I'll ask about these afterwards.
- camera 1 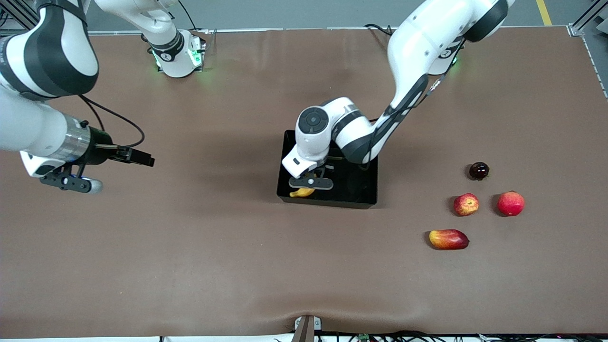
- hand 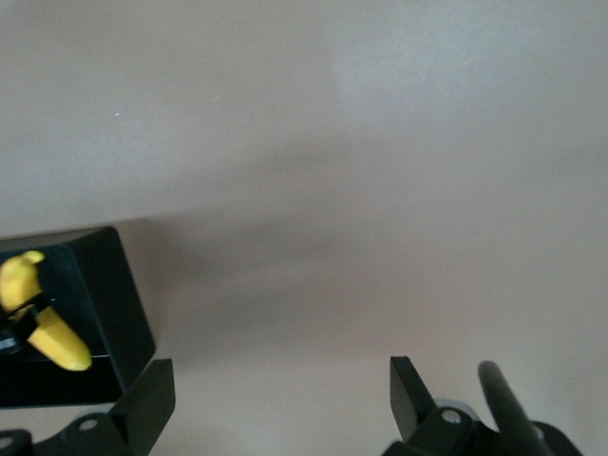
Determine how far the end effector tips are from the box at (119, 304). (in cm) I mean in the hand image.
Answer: 42.1
